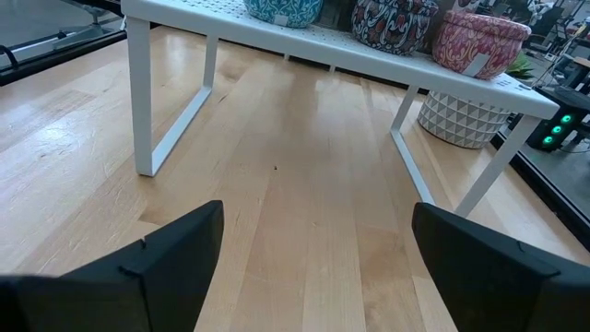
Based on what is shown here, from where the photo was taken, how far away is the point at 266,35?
0.200 meters

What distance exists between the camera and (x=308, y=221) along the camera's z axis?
0.285m

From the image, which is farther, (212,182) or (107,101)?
(107,101)

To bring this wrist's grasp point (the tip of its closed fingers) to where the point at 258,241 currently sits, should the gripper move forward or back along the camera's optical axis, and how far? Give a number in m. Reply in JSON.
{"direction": "forward", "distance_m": 0.145}

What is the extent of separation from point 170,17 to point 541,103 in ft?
0.892

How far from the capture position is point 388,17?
0.213m

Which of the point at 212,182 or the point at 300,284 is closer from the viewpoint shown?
the point at 300,284

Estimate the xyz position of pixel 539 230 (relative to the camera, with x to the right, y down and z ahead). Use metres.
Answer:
(0.301, 0.078, 0.361)

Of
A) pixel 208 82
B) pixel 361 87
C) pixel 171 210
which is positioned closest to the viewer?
pixel 171 210

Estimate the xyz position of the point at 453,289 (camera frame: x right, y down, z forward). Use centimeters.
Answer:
(4.5, 3.5, 8.4)

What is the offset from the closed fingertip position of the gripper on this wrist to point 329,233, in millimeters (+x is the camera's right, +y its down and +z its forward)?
(23, 45, 170)

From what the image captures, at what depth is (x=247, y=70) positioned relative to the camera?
555 millimetres

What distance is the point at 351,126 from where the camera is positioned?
467 millimetres

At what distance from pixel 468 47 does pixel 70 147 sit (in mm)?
360

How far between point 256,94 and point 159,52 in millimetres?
211

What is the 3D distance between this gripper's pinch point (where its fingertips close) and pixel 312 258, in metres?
0.154

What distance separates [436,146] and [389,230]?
0.821 ft

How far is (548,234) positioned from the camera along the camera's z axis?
358 millimetres

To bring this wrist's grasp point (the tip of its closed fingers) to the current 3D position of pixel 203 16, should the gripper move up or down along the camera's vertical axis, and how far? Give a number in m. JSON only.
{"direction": "up", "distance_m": 0.116}

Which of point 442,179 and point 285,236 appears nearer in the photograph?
point 285,236

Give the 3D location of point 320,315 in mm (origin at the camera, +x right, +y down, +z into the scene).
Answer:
(20, 107, 213)

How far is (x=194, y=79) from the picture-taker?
0.476 m

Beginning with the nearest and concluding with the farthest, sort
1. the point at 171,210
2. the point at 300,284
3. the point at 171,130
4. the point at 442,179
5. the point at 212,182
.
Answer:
the point at 300,284 → the point at 171,210 → the point at 212,182 → the point at 171,130 → the point at 442,179

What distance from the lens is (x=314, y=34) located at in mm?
221

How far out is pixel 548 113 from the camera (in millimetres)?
225

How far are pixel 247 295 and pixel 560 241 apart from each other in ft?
1.236

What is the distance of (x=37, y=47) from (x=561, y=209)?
76.8 cm
